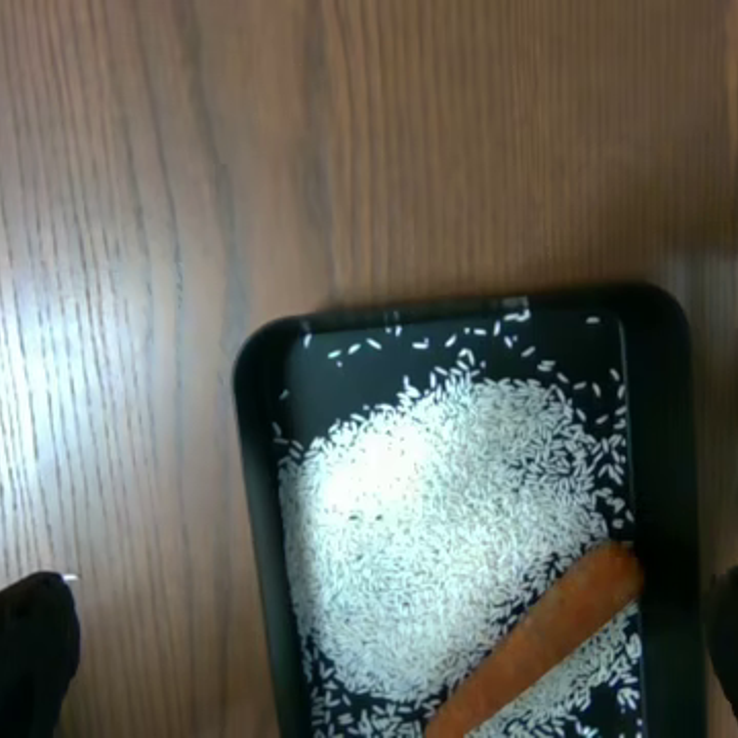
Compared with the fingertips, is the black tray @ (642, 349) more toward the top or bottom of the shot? Top.
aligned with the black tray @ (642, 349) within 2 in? No.
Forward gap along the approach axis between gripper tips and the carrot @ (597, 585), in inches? 6.2 in.
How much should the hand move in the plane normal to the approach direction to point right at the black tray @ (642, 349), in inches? Right 4.6 in; down 2.1 in.
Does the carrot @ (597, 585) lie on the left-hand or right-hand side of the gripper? Right.
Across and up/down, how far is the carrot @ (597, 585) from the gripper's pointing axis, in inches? Right 3.8 in; down 5.8 in.
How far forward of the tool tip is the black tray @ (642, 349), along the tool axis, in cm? 20.8 cm.
